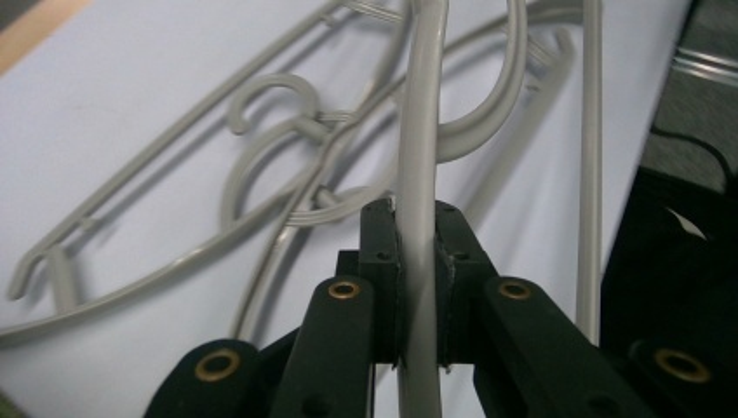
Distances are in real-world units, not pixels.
Q: From the spot at (228,251), how far is the spot at (140,188)? Tell me briefly.
A: Just about 8.9 centimeters.
Q: Let me check the distance from the spot at (623,183) to the spot at (637,21). Tell me briefly.
A: Just about 14.9 centimeters.
Q: Between the spot at (117,42) and the spot at (44,295), how far is it? Answer in a sentence.
A: I get 22.9 centimeters.
Q: How far from the camera would you say the spot at (140,188) is? Tell me briefly.
A: Roughly 26.8 centimeters from the viewpoint.
Q: Are the camera and the spot at (637,21) less than 50 centimeters apart? Answer yes or no.
A: yes
Q: More than 50 centimeters between the camera and the spot at (623,183)? Answer yes or no.
A: no
